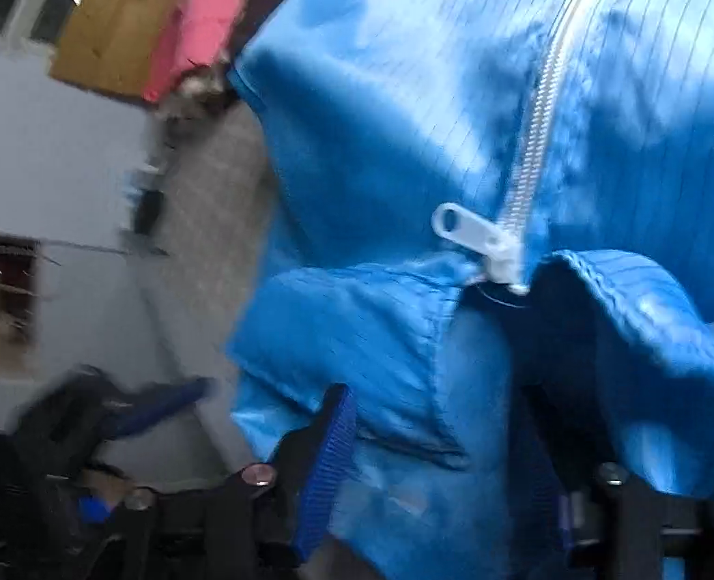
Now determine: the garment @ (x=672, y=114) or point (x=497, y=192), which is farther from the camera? point (x=497, y=192)
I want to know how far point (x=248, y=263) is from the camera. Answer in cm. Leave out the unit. 34.6
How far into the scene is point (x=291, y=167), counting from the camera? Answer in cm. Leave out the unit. 21.2
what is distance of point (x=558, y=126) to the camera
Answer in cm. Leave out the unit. 11.2
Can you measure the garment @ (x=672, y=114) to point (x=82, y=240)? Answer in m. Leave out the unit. 0.845
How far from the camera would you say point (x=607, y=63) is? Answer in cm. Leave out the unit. 10.1
